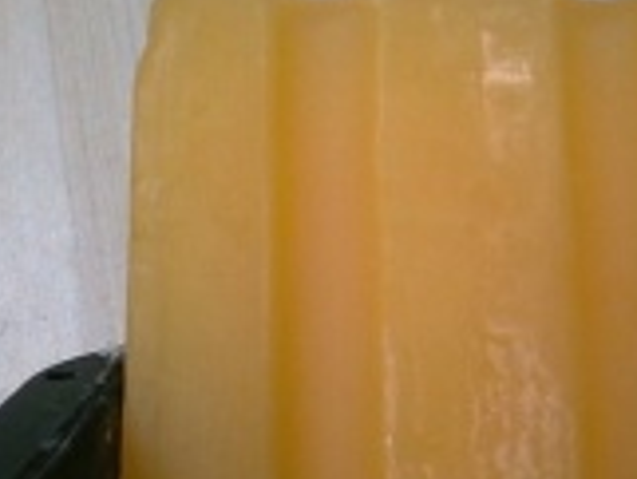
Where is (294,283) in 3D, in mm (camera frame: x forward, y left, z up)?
(81, 2, -4)

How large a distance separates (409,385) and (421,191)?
1.8 centimetres

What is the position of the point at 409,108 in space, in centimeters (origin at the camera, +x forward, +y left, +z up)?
(8.2, -0.9, 1.2)

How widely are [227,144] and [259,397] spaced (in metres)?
0.02

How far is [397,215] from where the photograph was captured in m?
0.08

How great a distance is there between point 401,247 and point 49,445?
3.5 cm

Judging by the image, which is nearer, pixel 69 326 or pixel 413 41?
pixel 413 41

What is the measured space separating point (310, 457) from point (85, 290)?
11.1 centimetres

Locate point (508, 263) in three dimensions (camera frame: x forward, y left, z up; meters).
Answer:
(0.077, -0.017, -0.002)

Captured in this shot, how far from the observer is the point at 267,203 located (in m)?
0.08

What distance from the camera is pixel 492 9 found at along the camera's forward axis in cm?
8.5

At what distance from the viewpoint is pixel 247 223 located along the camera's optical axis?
0.08m

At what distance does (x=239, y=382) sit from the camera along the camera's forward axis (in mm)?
78

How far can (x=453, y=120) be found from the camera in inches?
3.21

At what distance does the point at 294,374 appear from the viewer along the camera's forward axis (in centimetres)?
7.8

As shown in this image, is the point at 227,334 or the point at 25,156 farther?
the point at 25,156

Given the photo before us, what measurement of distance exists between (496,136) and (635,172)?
14mm

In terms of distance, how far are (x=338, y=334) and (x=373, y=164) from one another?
0.02 meters

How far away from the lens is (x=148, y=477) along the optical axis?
78 millimetres

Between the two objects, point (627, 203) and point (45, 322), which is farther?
point (45, 322)

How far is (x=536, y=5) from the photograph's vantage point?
85 mm
